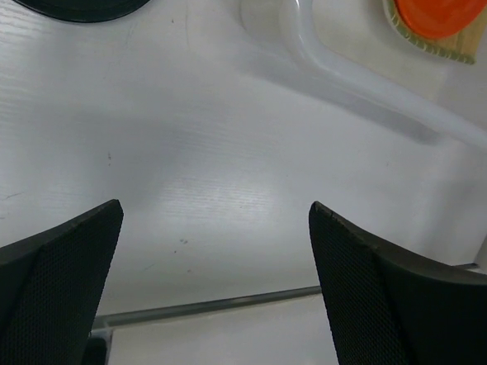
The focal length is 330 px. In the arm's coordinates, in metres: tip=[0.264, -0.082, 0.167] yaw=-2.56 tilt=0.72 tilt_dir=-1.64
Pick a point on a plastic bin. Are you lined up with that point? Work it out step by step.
Plastic bin: pixel (461, 119)
Going straight down, the gripper lands at: (134, 136)
Gap right in the image ≈ 0.258 m
Gap up in the image ≈ 0.016 m
Image right, in the arm's axes = (cos(yaw), sin(yaw)) = (cos(-2.56), sin(-2.56)) = (-0.836, -0.549)
Image up, in the arm's axes = (-sin(yaw), cos(yaw)) = (0.549, -0.836)
Move = gap right × image right + gap up × image up = 0.258 × (-0.836, -0.549) + 0.016 × (0.549, -0.836) = (-0.207, -0.155) m
New position = tip + move = (0.264, -0.082) + (-0.207, -0.155) = (0.057, -0.237) m
Distance to move = √((-0.207)² + (-0.155)²) = 0.259 m
Lined up (within 0.02 m)? 0.259 ≥ 0.02, so no
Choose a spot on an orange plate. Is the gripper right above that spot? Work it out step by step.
Orange plate: pixel (439, 1)
Going straight down, the gripper lands at: (134, 136)
Gap right in the image ≈ 0.333 m
Gap up in the image ≈ 0.127 m
Image right, in the arm's axes = (cos(yaw), sin(yaw)) = (cos(-2.56), sin(-2.56)) = (-0.836, -0.549)
Image up, in the arm's axes = (-sin(yaw), cos(yaw)) = (0.549, -0.836)
Move = gap right × image right + gap up × image up = 0.333 × (-0.836, -0.549) + 0.127 × (0.549, -0.836) = (-0.209, -0.289) m
New position = tip + move = (0.264, -0.082) + (-0.209, -0.289) = (0.055, -0.371) m
Distance to move = √((-0.209)² + (-0.289)²) = 0.357 m
Lined up (within 0.02 m)? 0.357 ≥ 0.02, so no
